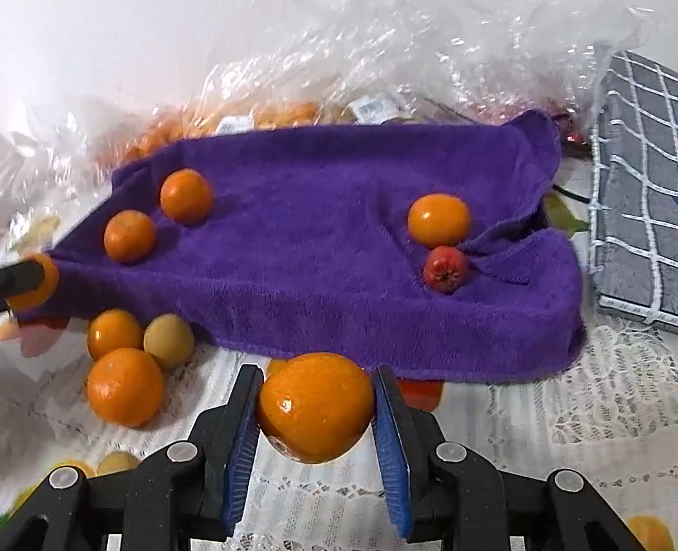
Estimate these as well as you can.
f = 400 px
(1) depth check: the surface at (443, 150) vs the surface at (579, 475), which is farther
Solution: The surface at (443, 150).
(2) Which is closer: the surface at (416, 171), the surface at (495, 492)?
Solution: The surface at (495, 492).
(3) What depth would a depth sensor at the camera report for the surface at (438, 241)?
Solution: 21.9 centimetres.
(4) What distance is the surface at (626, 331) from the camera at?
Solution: 16.4 centimetres.
